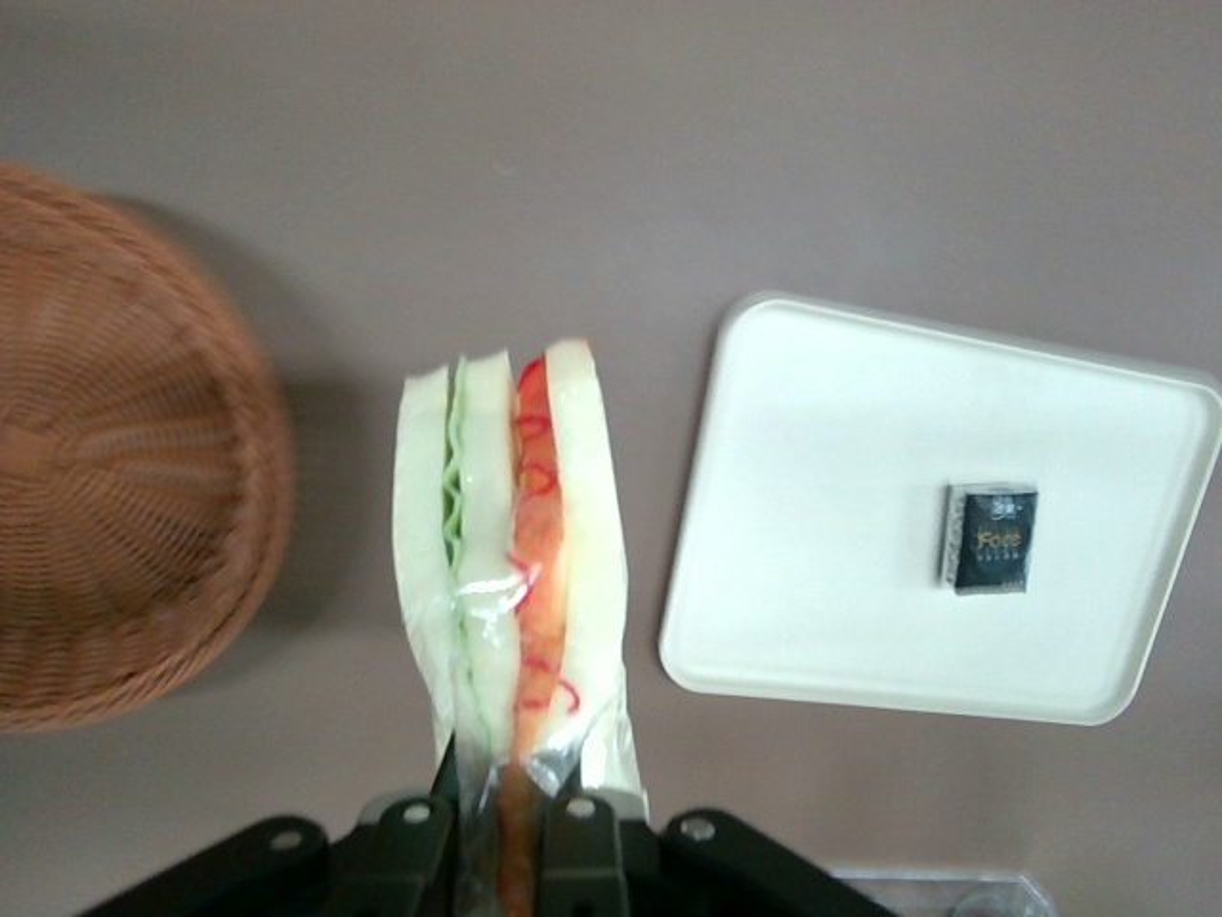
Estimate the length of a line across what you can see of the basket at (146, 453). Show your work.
Physical span ≈ 25.1 cm
Edges: (146, 230), (146, 702)
Apparent span = 702 − 230 = 472 px
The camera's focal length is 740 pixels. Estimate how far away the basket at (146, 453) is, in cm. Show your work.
Depth = focal length × physical span / apparent span = 740 × 25.1 / 472 = 39.4 cm
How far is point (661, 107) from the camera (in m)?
0.435
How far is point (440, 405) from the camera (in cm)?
17.1
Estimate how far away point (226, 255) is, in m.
0.416
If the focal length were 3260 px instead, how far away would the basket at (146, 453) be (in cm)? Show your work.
Depth = focal length × physical span / apparent span = 3260 × 25.1 / 472 = 173.4 cm
